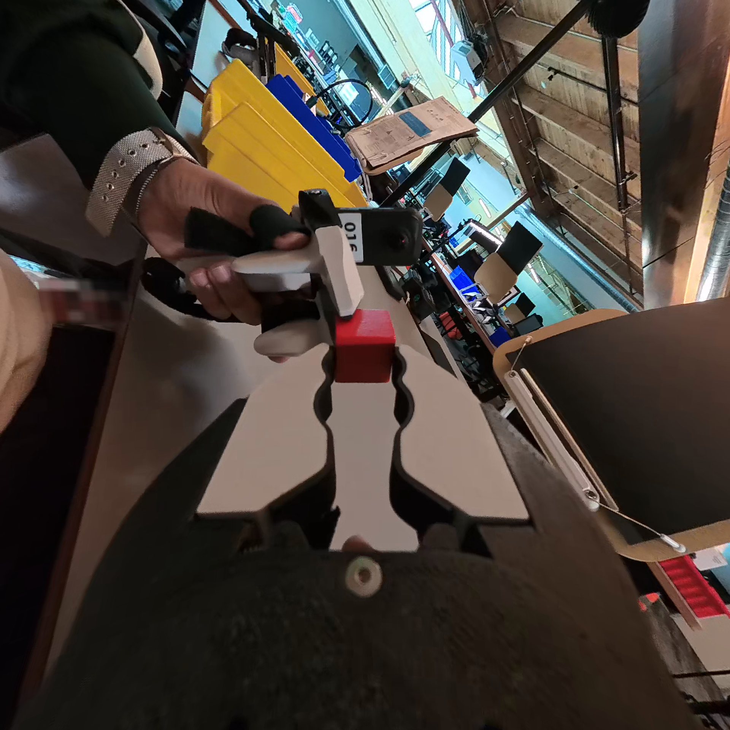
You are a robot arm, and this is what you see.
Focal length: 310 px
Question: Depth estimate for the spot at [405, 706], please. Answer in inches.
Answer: 1.5 in.

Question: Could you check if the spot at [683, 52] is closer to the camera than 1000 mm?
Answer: Nope.

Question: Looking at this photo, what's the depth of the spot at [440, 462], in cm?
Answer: 7.6 cm.

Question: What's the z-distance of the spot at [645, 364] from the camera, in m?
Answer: 0.451 m.

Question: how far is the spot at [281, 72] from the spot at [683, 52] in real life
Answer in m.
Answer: 2.647 m.

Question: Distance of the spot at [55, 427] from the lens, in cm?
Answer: 18.0 cm.

